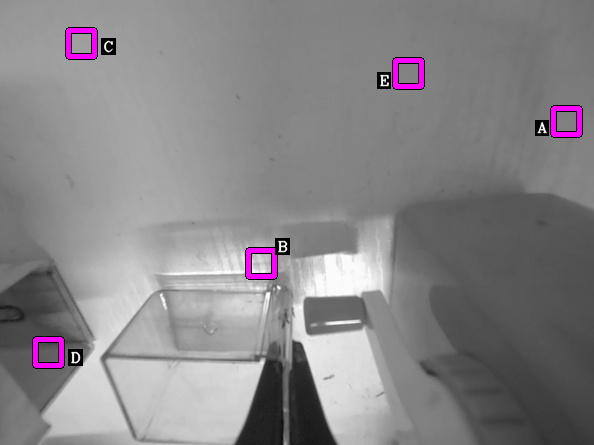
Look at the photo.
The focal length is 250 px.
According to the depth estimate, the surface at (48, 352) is 10 cm from the camera.
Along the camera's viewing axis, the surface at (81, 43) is 7 cm out.
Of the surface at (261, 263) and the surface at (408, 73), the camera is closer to the surface at (408, 73).
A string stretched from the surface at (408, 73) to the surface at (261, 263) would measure 8 cm.
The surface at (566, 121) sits 9 cm from the camera.
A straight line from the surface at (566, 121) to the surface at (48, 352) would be 22 cm long.
